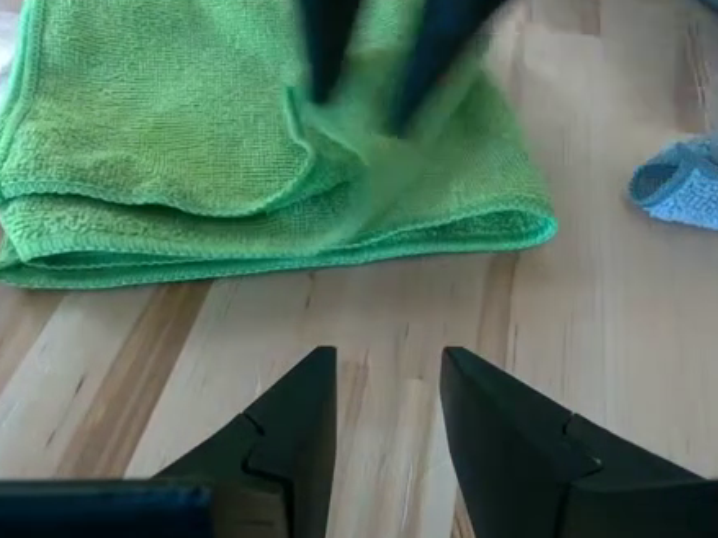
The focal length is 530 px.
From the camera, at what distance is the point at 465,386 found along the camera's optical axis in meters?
0.089

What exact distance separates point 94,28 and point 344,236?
0.124 metres

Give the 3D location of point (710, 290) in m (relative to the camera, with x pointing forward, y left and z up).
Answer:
(0.187, -0.124, -0.008)

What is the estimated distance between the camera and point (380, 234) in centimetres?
17.3

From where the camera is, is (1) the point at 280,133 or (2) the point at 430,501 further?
(1) the point at 280,133

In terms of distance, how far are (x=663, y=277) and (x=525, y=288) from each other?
52 millimetres

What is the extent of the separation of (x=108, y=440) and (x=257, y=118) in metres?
0.112

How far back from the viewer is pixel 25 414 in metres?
0.146

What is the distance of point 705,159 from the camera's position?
18.9 cm

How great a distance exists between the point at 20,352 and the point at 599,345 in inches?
7.11

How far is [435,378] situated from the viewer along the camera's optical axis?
161 millimetres

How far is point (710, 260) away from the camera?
19.5cm

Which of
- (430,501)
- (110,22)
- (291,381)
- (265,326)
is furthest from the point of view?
(110,22)

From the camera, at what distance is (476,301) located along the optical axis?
178mm

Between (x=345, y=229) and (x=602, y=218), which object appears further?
(x=602, y=218)

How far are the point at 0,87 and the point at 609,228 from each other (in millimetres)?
257

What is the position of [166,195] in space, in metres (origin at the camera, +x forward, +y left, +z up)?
(0.160, 0.059, 0.022)

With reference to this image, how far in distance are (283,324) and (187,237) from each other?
0.040 meters

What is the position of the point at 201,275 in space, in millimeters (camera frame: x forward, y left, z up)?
(172, 51, -2)

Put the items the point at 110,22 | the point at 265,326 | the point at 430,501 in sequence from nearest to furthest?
the point at 430,501
the point at 265,326
the point at 110,22

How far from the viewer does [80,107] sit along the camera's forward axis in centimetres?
17.9

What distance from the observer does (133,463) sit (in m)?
0.141
